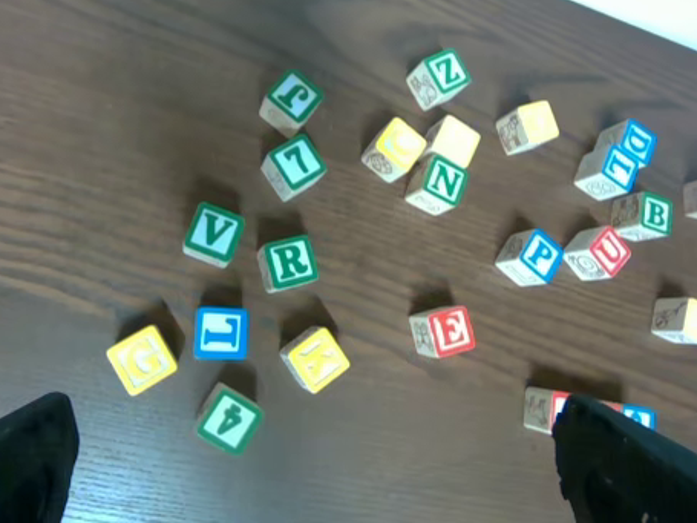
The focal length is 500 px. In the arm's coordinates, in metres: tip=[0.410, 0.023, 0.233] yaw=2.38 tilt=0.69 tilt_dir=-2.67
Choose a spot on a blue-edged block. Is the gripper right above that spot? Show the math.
Blue-edged block: pixel (221, 322)
Going straight down, the gripper lands at: (210, 364)
Gap right in the picture ≈ 0.003 m
Gap up in the picture ≈ 0.025 m
Picture right, in the arm's axes = (cos(yaw), sin(yaw)) = (cos(2.38), sin(2.38)) = (-0.724, 0.690)
Picture up, in the arm's axes = (-sin(yaw), cos(yaw)) = (-0.690, -0.724)
Move = gap right · picture right + gap up · picture up = 0.003 · (-0.724, 0.690) + 0.025 · (-0.690, -0.724) = (-0.019, -0.016) m
Goal = tip + move = (0.410, 0.023) + (-0.019, -0.016) = (0.391, 0.007) m
Distance to move = √((-0.019)² + (-0.016)²) = 0.025 m
Lined up (within 0.02 m)? 0.025 ≥ 0.02, so no
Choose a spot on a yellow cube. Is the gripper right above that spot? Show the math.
Yellow cube: pixel (313, 356)
Going straight down, the gripper lands at: (210, 364)
Gap right in the picture ≈ 0.060 m
Gap up in the picture ≈ 0.006 m
Picture right, in the arm's axes = (cos(yaw), sin(yaw)) = (cos(2.38), sin(2.38)) = (-0.724, 0.690)
Picture up, in the arm's axes = (-sin(yaw), cos(yaw)) = (-0.690, -0.724)
Move = gap right · picture right + gap up · picture up = 0.060 · (-0.724, 0.690) + 0.006 · (-0.690, -0.724) = (-0.048, 0.037) m
Goal = tip + move = (0.410, 0.023) + (-0.048, 0.037) = (0.362, 0.060) m
Distance to move = √((-0.048)² + 0.037²) = 0.061 m
Lined up (within 0.02 m)? 0.061 ≥ 0.02, so no
